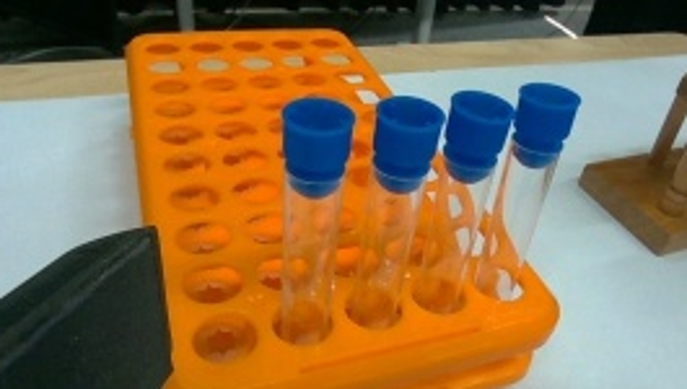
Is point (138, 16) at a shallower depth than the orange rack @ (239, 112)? Nope
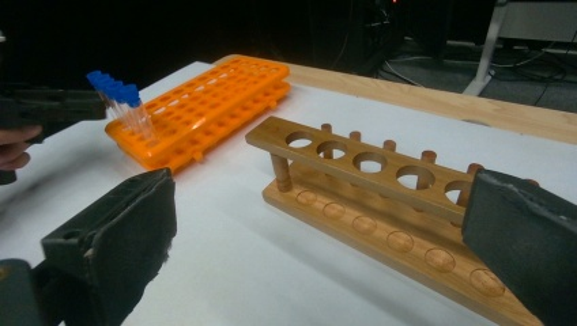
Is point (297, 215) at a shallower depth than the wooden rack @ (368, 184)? Nope
